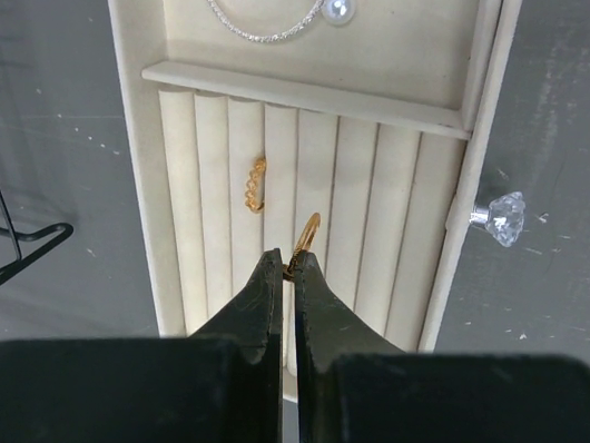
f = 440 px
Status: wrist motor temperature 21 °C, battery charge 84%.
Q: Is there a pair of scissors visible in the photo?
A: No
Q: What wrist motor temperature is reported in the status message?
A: 21 °C
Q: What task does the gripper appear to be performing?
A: Placing or picking up a ring
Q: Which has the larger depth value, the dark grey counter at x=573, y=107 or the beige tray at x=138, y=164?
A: The beige tray is farther.
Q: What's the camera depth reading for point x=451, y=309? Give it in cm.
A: Maybe 19.5 cm.
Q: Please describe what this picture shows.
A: A dark two-fingered gripper holds a gold-coloured ring above a cream jewellery tray with padded rows, in which another gold-coloured ring rests, on a grey surface.
